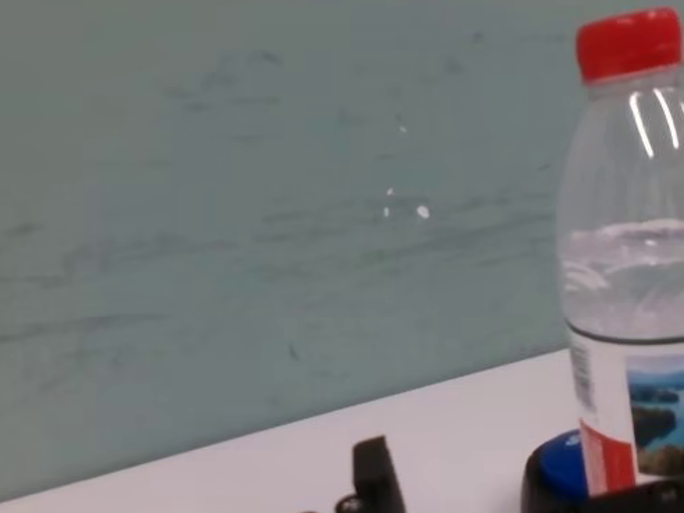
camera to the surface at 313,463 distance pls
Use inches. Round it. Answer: The surface at 313,463 sits about 20 inches away.
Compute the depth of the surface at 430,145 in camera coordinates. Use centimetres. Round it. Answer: The depth is 56 centimetres.
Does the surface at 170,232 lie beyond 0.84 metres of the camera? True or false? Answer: False
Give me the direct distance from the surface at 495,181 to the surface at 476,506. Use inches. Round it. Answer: Roughly 10 inches in a straight line.
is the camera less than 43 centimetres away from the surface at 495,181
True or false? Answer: False
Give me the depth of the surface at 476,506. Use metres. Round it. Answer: I'd estimate 0.42 metres.
